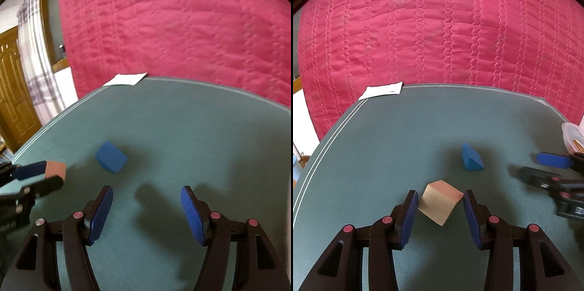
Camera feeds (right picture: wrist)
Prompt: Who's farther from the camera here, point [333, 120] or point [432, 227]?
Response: point [333, 120]

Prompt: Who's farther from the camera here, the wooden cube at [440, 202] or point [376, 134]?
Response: point [376, 134]

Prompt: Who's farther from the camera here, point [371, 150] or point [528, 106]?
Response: point [528, 106]

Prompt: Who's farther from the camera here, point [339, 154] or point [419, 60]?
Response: point [419, 60]

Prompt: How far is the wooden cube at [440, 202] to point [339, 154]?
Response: 20.7 cm

